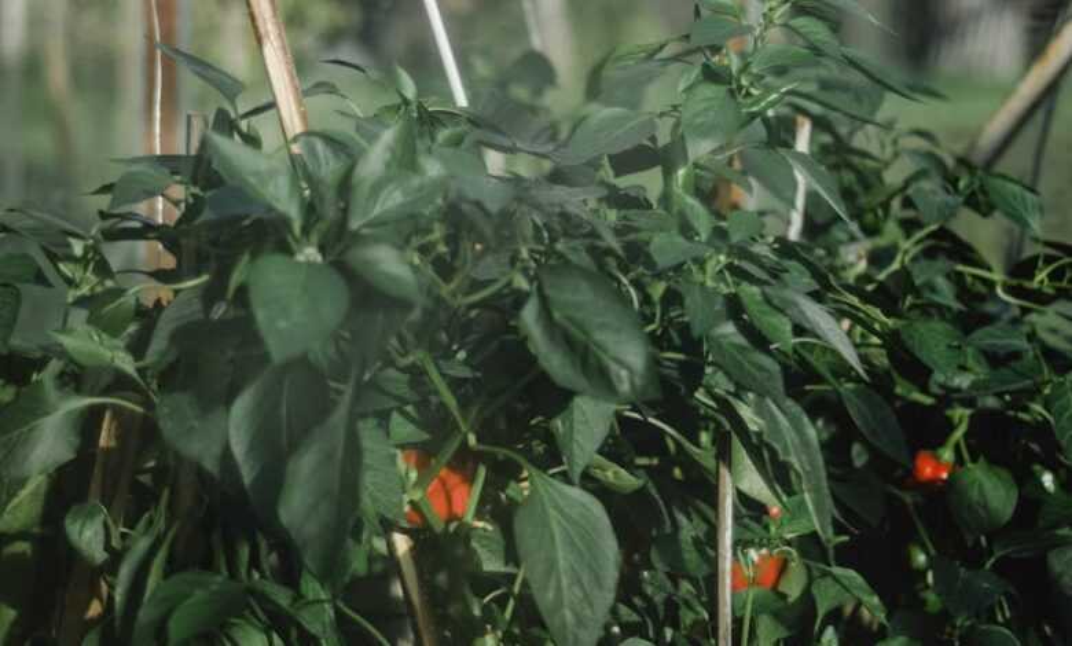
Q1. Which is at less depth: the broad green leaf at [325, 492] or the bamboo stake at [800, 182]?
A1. That's the broad green leaf.

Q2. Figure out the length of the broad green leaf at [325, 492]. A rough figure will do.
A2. I'd guess 0.1 m.

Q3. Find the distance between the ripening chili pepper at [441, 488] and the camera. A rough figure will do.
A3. 1.6 m, roughly.

